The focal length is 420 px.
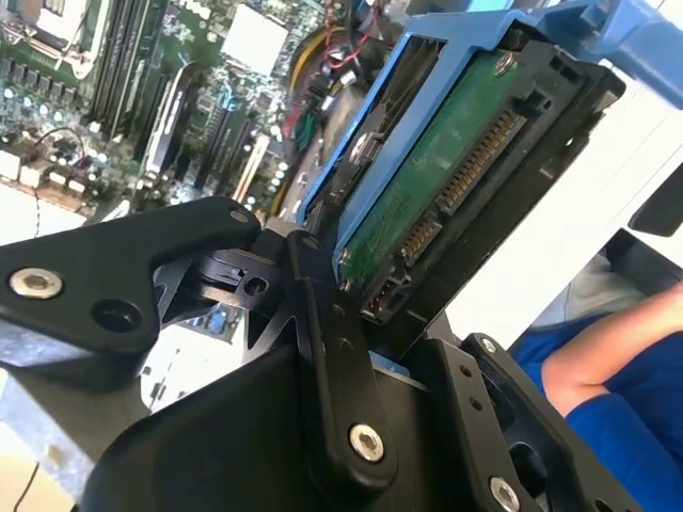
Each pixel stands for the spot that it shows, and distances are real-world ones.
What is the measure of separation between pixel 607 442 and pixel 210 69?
0.838m

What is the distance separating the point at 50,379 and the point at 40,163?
0.449 metres

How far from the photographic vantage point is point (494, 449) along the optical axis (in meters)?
0.080

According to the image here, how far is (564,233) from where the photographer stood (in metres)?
0.515

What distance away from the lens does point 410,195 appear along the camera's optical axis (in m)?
0.107

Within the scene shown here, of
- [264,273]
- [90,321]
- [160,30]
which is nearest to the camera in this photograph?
[90,321]

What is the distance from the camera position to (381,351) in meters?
0.111

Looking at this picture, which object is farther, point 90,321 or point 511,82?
point 511,82

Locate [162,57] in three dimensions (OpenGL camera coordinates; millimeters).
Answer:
(-160, 178, -378)

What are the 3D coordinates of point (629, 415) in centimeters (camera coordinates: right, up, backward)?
(50.5, -28.2, -73.0)

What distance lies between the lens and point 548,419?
100 millimetres

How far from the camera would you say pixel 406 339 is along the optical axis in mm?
110

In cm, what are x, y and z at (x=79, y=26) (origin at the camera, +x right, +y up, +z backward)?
(-22.6, 19.8, -36.3)

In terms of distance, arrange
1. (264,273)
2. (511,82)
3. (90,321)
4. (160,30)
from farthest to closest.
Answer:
(160,30)
(264,273)
(511,82)
(90,321)

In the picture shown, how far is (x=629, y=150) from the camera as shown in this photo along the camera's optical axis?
463mm

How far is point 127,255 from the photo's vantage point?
0.080 m

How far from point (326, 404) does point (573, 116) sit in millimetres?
73

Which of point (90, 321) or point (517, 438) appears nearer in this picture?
point (90, 321)

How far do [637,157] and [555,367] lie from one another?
0.506 m

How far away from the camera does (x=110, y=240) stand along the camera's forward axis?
0.082 meters

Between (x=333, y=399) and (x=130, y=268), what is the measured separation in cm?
4.4

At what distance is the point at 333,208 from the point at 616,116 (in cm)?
44.0

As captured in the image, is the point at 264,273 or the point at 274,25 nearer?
the point at 264,273
